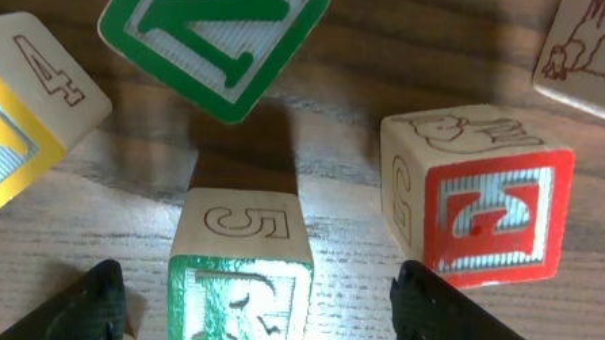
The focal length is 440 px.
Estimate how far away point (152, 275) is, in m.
0.126
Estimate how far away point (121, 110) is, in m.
0.110
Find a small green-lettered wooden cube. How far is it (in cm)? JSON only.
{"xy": [241, 252], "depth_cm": 9.1}
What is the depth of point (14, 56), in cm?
8.4
